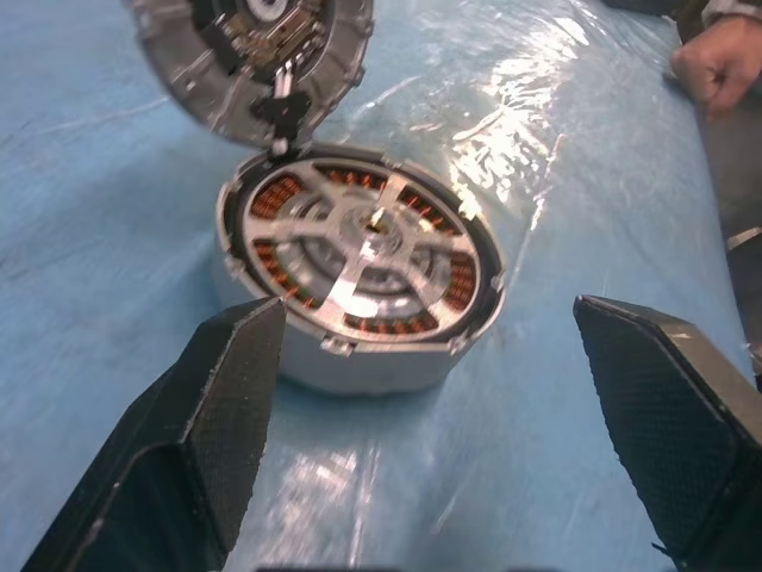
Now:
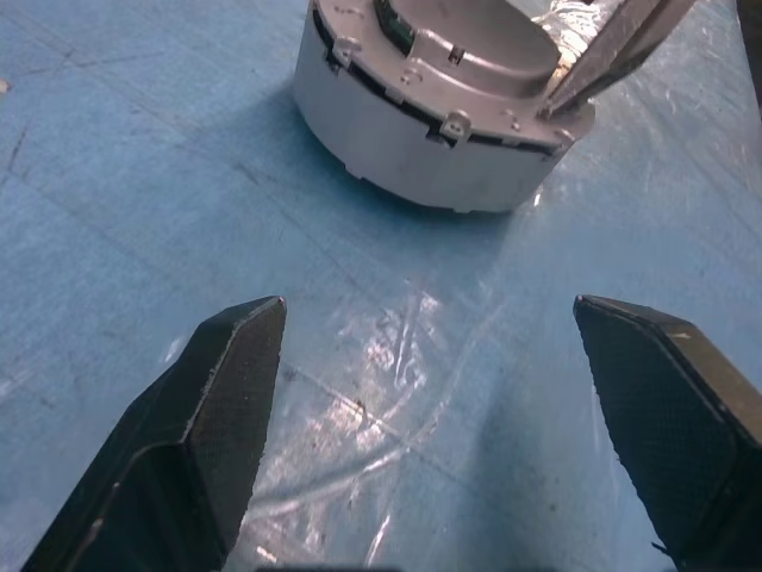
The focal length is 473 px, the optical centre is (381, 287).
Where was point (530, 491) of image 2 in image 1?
out of view
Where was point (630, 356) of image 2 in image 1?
on the gripper
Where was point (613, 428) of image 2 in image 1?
on the gripper
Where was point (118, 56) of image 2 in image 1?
[43, 255]
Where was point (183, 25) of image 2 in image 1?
[116, 201]
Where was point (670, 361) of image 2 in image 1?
on the gripper
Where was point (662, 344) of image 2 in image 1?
on the gripper
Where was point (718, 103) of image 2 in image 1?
[671, 183]
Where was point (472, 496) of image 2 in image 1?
out of view
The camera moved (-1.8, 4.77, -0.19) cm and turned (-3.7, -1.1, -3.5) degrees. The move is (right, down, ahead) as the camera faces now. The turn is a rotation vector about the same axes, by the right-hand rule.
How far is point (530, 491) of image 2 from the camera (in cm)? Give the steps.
In image 1: out of view, so can't triangulate
Estimated depth: about 10.7 cm
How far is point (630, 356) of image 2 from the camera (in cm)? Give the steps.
In image 1: it moves with the camera, so can't triangulate
Estimated depth: about 8.0 cm
